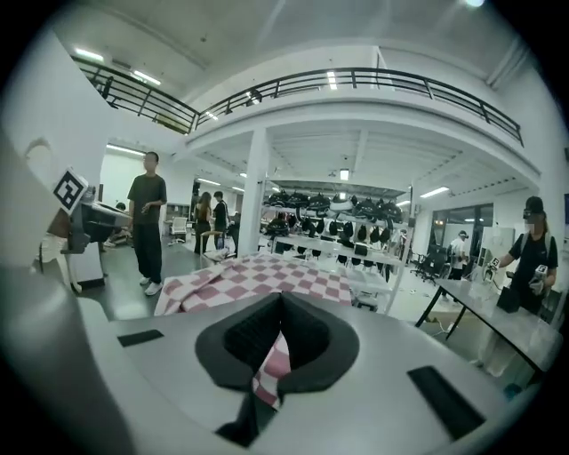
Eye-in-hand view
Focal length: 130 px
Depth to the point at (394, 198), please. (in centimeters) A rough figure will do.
Around 168 cm.
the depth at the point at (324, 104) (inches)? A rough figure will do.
56 in, roughly.
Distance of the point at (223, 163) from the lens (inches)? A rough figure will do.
Somewhere near 161 in.
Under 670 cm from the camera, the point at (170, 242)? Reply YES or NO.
YES
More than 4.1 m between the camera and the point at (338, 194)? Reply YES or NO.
NO
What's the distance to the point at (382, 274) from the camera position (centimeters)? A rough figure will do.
It's about 176 cm away.
